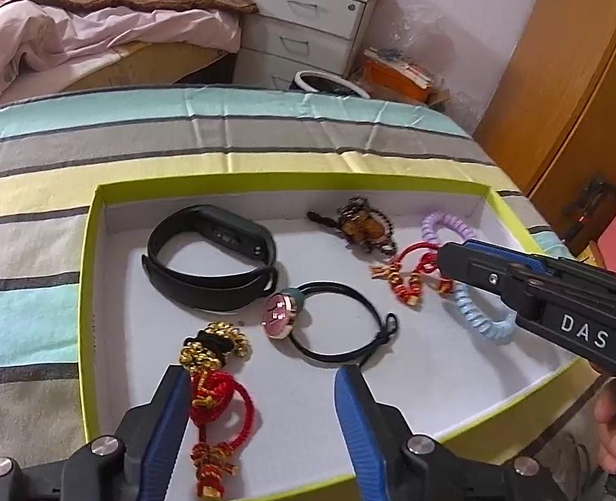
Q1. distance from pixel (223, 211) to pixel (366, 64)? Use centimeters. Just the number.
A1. 135.1

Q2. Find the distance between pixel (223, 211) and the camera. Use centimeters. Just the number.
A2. 18.9

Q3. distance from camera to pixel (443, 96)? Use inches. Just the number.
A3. 56.1

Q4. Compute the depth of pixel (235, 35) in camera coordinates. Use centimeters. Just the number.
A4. 104.3

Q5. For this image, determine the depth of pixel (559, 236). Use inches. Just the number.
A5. 35.4

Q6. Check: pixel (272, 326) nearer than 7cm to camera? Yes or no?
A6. no

